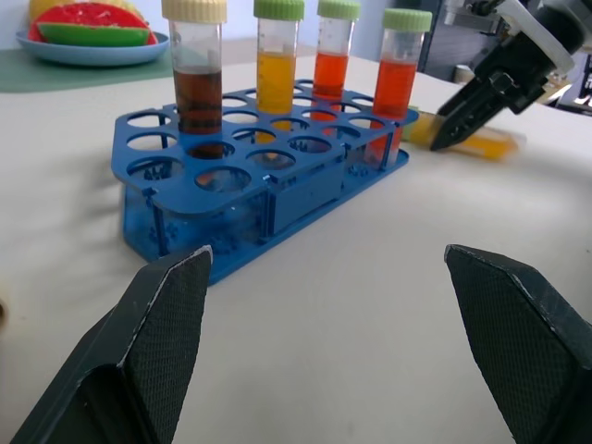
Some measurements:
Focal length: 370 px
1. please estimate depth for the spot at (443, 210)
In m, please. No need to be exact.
~0.27 m
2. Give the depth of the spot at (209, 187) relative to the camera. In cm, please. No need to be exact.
~19 cm
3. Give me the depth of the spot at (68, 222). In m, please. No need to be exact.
~0.22 m
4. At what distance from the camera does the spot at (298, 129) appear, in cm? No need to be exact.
~26 cm
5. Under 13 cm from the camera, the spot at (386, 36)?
No
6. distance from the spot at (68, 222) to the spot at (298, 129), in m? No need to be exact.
~0.16 m
